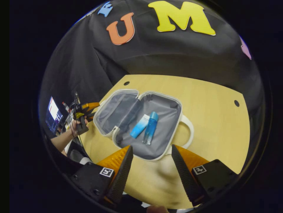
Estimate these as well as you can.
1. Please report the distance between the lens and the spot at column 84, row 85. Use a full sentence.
The distance between the lens and the spot at column 84, row 85 is 801 mm.
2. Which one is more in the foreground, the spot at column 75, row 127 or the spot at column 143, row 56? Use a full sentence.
In the comparison between the spot at column 75, row 127 and the spot at column 143, row 56, the closer to the camera is the spot at column 75, row 127.
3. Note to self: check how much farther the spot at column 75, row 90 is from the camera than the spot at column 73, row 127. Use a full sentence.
Behind the spot at column 73, row 127, at a greater camera distance, sits the spot at column 75, row 90, by 448 mm.
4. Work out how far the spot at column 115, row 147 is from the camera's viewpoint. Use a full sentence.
As far as I can tell, the spot at column 115, row 147 is 433 mm from the camera.
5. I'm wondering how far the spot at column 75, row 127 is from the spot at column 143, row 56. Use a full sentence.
A string stretched from the spot at column 143, row 56 to the spot at column 75, row 127 would measure 648 mm.
